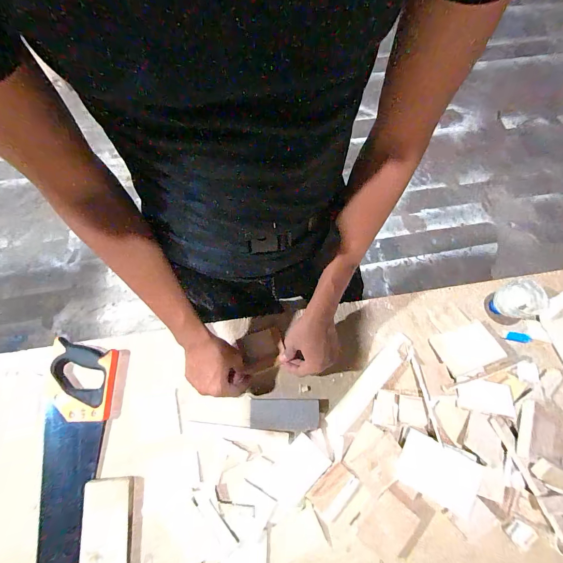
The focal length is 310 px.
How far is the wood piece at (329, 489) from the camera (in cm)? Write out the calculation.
Endpoints: (350, 471), (316, 512)
True size ≈ 8.7 cm
Apparent size = √((350 - 316)² + (512 - 471)²) = 53 px
Depth = focal length · true size / apparent size = 310 · 8.7 / 53 = 50.9 cm
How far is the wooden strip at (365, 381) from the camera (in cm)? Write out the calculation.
Endpoints: (407, 338), (328, 435)
True size ≈ 22.8 cm
Apparent size = √((407 - 328)² + (435 - 338)²) = 125 px
Depth = focal length · true size / apparent size = 310 · 22.8 / 125 = 56.5 cm
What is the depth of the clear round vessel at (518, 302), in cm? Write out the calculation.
Endpoints: (488, 300), (549, 300)
True size ≈ 11.0 cm
Apparent size = 549 - 488 = 61 px
Depth = focal length · true size / apparent size = 310 · 11.0 / 61 = 55.9 cm
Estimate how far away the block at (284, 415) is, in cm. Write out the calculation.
Endpoints: (249, 415), (319, 416)
True size ≈ 12.4 cm
Apparent size = √((319 - 249)² + (416 - 415)²) = 70 px
Depth = focal length · true size / apparent size = 310 · 12.4 / 70 = 54.9 cm
